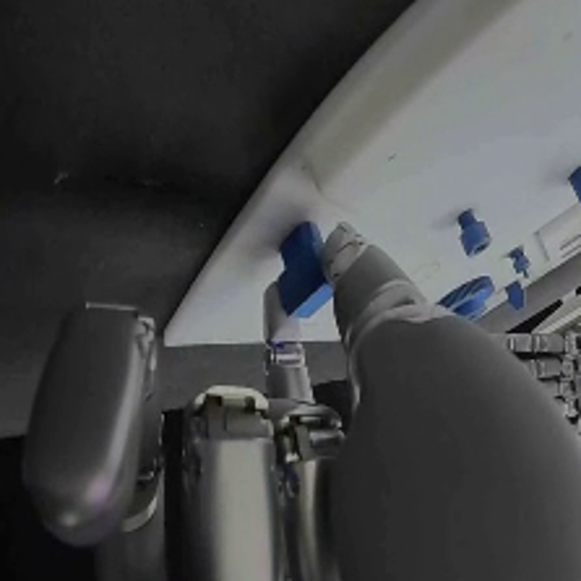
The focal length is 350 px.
Prompt: From where this photo was taken, how far away is the point at x=56, y=212?
A) 9.9 centimetres
B) 5.0 centimetres
Response: A

Prompt: please estimate depth for the point at x=233, y=227
A) 7.2 centimetres
B) 13.3 centimetres
Response: B

Prompt: Is it the point at x=340, y=66 or the point at x=139, y=300 that's closer to the camera?
A) the point at x=340, y=66
B) the point at x=139, y=300
Response: A

Prompt: Taking 20 centimetres as the threshold, is the point at x=488, y=40 beyond it from the camera?
A) Yes
B) No
Response: B

Prompt: depth of the point at x=454, y=102
A) 0.9 centimetres
B) 8.8 centimetres
C) 4.1 centimetres
D) 1.9 centimetres
Response: B

Prompt: distance from camera to the point at x=209, y=40?
A) 2.1 centimetres
B) 8.0 centimetres
C) 4.1 centimetres
D) 15.6 centimetres
Response: B

